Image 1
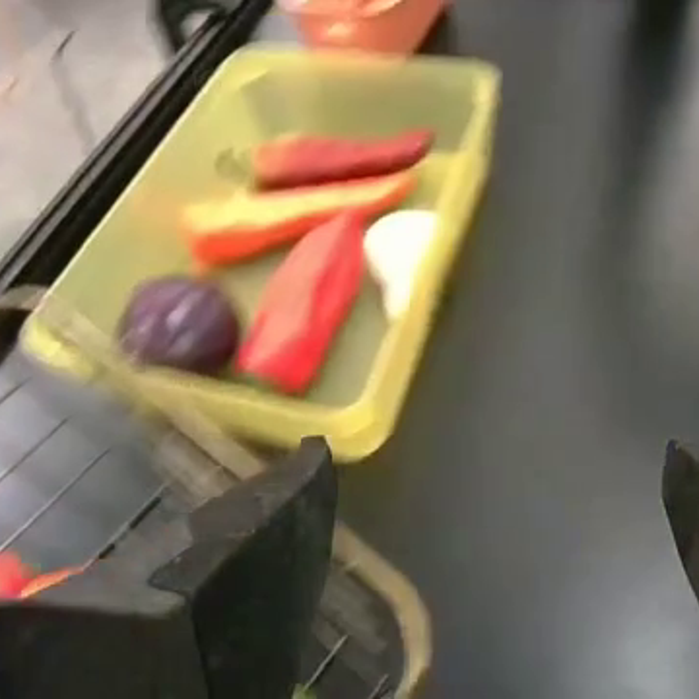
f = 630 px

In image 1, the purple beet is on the left.
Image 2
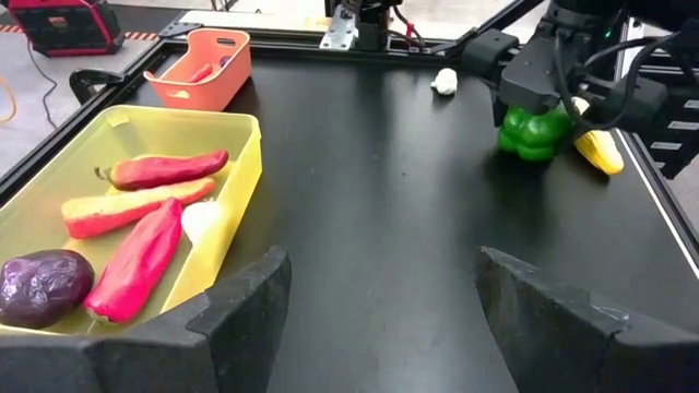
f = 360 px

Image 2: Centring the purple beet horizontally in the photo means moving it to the right.
